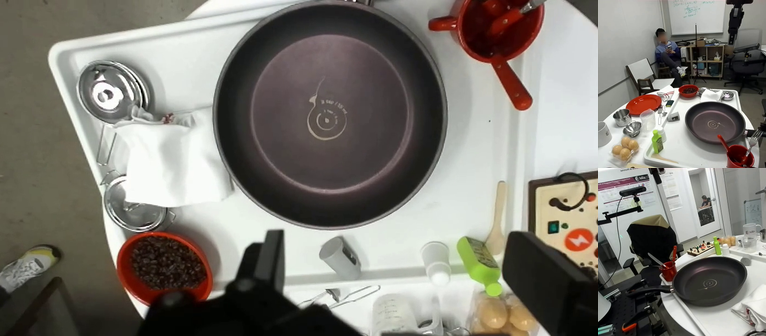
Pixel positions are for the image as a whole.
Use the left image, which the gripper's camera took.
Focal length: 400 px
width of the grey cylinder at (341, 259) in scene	5 centimetres
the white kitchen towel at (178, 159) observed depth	60 centimetres
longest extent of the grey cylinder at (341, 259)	8 centimetres
